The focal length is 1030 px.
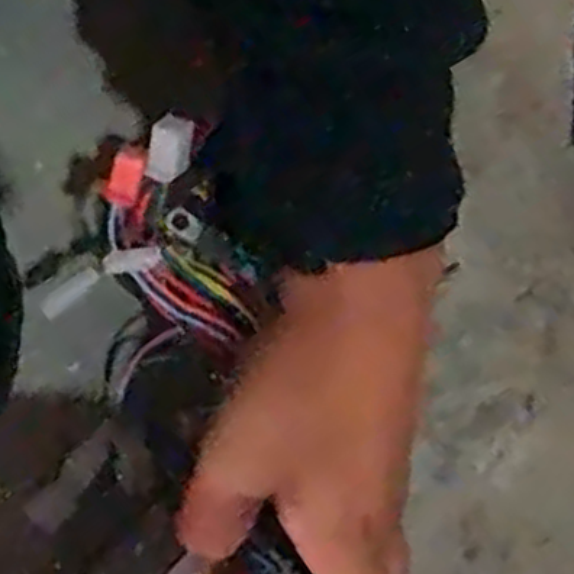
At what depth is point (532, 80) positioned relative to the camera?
0.553 meters

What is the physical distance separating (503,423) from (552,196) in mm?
125

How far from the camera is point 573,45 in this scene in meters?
0.554

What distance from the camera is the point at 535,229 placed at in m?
0.532

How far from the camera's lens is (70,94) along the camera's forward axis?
52.3 centimetres

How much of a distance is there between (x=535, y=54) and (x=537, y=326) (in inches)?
5.98

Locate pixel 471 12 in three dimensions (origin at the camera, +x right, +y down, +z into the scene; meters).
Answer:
(0.059, -0.088, 0.325)

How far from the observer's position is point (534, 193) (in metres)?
0.539

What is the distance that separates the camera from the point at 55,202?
0.527m

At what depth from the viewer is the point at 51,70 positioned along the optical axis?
52.0 cm

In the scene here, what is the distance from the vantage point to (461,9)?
0.326 meters

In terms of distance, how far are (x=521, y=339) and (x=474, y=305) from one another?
2.8 centimetres

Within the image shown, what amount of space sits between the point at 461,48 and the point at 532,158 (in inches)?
8.90

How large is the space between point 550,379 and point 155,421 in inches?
7.56

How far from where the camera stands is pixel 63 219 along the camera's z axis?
0.527 meters

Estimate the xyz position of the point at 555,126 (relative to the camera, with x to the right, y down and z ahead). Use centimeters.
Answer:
(14.5, -8.6, 55.0)

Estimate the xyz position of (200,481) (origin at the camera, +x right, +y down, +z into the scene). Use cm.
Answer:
(-2.9, 6.5, 35.0)

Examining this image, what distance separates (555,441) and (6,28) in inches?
13.36
